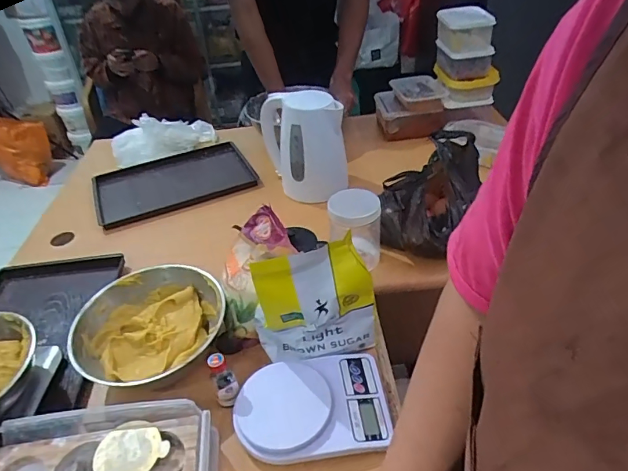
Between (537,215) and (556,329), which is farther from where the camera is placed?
(537,215)

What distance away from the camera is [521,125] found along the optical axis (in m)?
0.266

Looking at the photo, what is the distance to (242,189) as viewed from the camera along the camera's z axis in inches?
41.82

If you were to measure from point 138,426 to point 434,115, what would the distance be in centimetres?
101.8

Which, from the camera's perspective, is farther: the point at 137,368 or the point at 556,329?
the point at 137,368

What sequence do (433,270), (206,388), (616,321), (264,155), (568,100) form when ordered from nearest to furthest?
(616,321) < (568,100) < (206,388) < (433,270) < (264,155)

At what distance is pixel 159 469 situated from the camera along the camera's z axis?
0.540 metres

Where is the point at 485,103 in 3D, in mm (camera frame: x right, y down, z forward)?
(457, -353, 1195)

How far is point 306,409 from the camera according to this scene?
0.580 m

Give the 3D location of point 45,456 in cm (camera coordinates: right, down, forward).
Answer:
(-33.5, 27.5, 56.2)

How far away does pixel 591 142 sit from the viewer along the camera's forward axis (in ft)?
0.672

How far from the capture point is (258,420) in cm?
56.9

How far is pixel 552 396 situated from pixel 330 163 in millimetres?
879

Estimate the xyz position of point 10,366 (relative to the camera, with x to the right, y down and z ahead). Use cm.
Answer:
(-42.3, 18.3, 62.7)

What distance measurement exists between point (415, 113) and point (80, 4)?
1973 mm

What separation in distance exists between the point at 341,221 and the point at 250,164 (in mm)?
493

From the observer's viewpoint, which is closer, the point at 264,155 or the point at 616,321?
the point at 616,321

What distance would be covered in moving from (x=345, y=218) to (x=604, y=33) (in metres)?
0.548

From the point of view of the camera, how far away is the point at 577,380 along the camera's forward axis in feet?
0.622

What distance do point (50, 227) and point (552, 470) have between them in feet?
3.460

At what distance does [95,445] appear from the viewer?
0.579m

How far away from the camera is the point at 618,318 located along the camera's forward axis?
0.600ft

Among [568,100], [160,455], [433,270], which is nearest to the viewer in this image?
[568,100]
